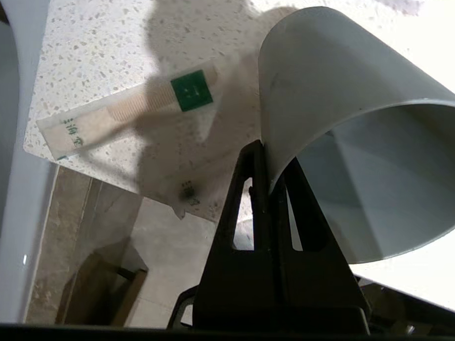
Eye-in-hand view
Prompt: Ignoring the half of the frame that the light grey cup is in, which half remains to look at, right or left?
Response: Left

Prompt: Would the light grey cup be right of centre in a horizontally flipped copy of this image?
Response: No

